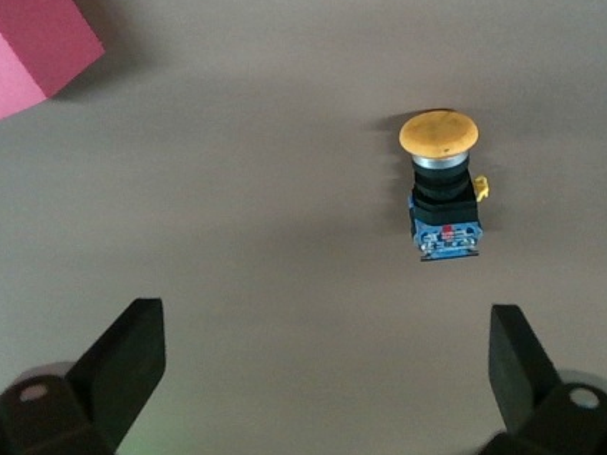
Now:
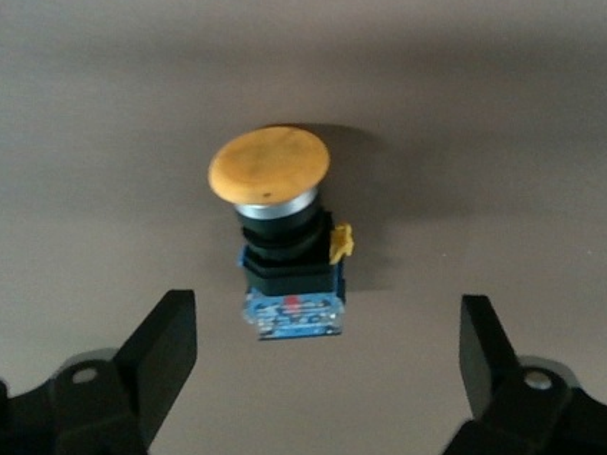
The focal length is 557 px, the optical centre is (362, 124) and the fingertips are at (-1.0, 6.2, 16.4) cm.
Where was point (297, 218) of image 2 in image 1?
[455, 170]
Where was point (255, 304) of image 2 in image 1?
[422, 232]
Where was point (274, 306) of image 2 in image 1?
[435, 234]
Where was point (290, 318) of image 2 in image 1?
[445, 243]
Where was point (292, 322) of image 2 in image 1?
[446, 246]
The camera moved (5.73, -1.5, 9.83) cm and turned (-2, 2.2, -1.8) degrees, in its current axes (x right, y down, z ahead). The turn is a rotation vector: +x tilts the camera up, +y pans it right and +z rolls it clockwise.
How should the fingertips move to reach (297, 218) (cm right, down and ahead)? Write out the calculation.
In image 1: (455, 170)
Lens distortion: small
Without the rotation = (455, 170) rotated by (2, -2.2, 1.8) degrees = (432, 153)
Disparity in x = 432 - 297 = 135 px
Pixels from centre = 432 - 362 = 70 px
Depth = (focal length · move right - pixels from centre · move ahead) / disparity = (557 · 5.73 - 70 · 9.83) / 135 = (3191.61 - 688.1) / 135 = 2503.51 / 135 = 18.5 cm
Right of the camera = (x - centre x) · depth / focal length = (297 - 362) · 18.5 / 557 = -2.2 cm
Down from the camera = (y - centre y) · depth / focal length = (218 - 124) · 18.5 / 557 = 3.1 cm
Offset = (right, down, depth) - fingertips = (-2.2, 3.1, 18.5) - (-1.0, 6.2, 16.4) = (-1.2, -3.1, 2.1) cm
Between the fingers? no
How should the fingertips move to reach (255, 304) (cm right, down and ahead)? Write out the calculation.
In image 1: (422, 232)
Lens distortion: small
Without the rotation = (422, 232) rotated by (2, -2.2, 1.8) degrees = (397, 213)
Disparity in x = 397 - 255 = 142 px
Pixels from centre = 397 - 362 = 35 px
Depth = (focal length · move right - pixels from centre · move ahead) / disparity = (557 · 5.73 - 35 · 9.83) / 142 = (3191.61 - 344.05) / 142 = 2847.56 / 142 = 20.1 cm
Right of the camera = (x - centre x) · depth / focal length = (255 - 362) · 20.1 / 557 = -3.9 cm
Down from the camera = (y - centre y) · depth / focal length = (304 - 124) · 20.1 / 557 = 6.5 cm
Offset = (right, down, depth) - fingertips = (-3.9, 6.5, 20.1) - (-1.0, 6.2, 16.4) = (-2.9, 0.3, 3.7) cm
Between the fingers? no
